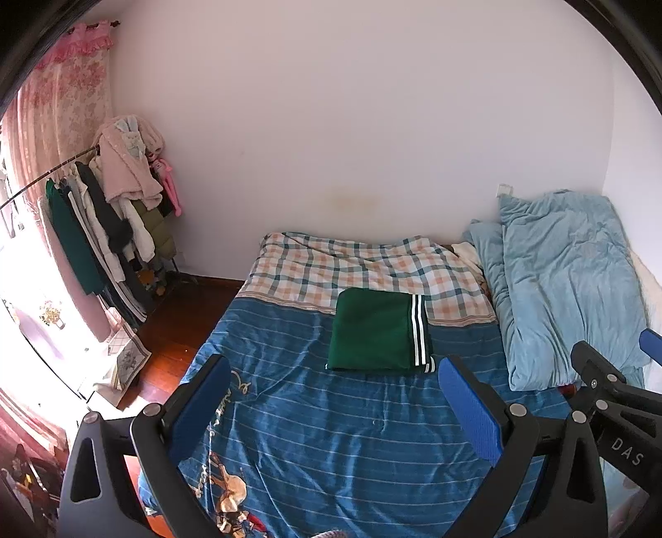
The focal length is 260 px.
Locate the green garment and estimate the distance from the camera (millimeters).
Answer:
[375, 331], 703 millimeters

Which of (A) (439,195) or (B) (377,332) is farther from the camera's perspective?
(A) (439,195)

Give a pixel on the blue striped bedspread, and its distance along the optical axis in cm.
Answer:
[351, 447], 54.2 cm

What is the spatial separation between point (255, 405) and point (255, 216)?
3.340 ft

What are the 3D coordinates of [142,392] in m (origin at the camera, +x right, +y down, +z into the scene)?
(-1.076, 0.648, 1.033)

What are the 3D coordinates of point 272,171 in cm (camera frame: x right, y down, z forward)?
(-29.3, -53.1, 116.0)

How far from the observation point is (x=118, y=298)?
1.00m

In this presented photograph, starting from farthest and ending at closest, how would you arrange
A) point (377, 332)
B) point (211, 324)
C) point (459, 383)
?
point (211, 324), point (377, 332), point (459, 383)

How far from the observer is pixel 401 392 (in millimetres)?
660

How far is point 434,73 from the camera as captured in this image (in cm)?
70.2

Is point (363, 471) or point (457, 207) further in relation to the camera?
point (457, 207)

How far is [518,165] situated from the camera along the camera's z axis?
83.7cm

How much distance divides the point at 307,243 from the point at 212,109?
0.88 metres

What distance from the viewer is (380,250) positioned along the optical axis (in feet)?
3.93

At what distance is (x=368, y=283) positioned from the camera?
3.374 ft

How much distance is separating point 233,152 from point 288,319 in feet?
2.94

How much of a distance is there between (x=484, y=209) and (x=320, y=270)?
33.10 inches

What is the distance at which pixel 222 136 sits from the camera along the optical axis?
1.07m

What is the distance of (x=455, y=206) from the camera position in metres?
1.06
